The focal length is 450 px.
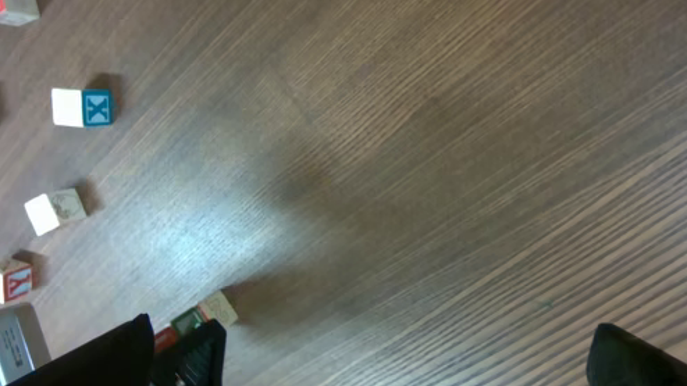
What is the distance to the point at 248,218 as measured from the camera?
14.65 inches

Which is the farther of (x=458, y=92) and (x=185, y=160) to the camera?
(x=185, y=160)

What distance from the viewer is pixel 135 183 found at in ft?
1.326

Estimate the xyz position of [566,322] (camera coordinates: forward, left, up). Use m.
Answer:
(0.304, -0.154, -0.090)

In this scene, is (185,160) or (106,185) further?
(106,185)

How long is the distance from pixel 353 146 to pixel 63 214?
27.0cm

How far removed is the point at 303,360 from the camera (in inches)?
14.93

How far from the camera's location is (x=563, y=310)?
0.992 feet

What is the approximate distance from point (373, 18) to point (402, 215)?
141 mm

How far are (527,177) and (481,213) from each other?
0.039 m

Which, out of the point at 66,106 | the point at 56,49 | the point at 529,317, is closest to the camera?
the point at 529,317

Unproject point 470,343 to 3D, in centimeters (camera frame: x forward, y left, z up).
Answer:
(32.9, -9.4, -11.1)

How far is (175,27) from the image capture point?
0.363m

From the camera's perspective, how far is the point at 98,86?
1.310 ft

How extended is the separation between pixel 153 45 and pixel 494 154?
0.283 metres

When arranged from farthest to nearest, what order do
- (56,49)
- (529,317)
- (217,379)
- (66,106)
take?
(56,49), (66,106), (529,317), (217,379)

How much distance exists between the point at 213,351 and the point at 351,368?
0.123m

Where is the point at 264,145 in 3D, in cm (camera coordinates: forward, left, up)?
(35.5, 6.0, 3.8)

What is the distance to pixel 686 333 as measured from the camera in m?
0.280

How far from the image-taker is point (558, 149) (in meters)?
0.285

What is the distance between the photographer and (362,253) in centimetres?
34.4

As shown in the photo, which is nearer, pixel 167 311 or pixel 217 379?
pixel 217 379

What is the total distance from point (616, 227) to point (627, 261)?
0.024 meters
